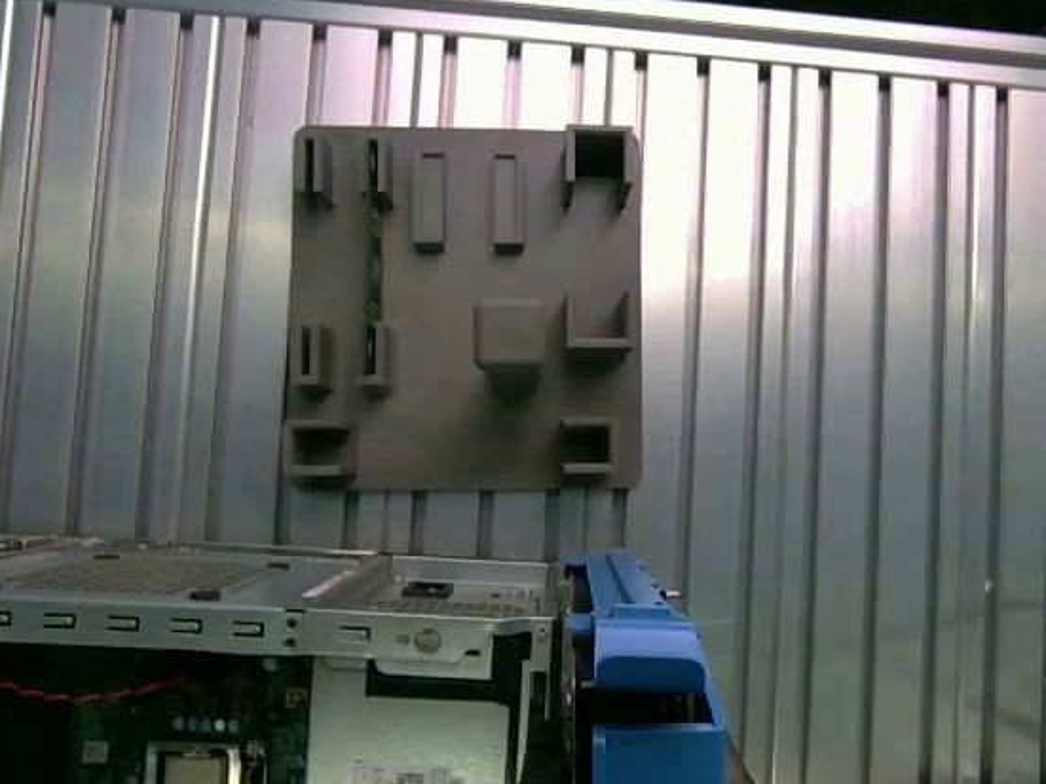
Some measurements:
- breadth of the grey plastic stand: 204 mm
